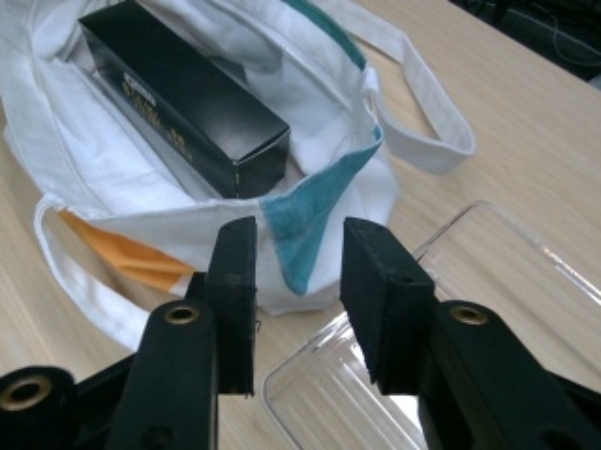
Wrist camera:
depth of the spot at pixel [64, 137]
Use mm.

approximately 274 mm

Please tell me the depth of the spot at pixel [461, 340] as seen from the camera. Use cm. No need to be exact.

approximately 7 cm

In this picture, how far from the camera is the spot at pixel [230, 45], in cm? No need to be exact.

approximately 31 cm

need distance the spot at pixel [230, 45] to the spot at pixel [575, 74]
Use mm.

approximately 1655 mm

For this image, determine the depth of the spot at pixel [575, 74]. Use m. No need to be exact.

approximately 1.54 m

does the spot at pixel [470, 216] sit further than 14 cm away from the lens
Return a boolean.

true

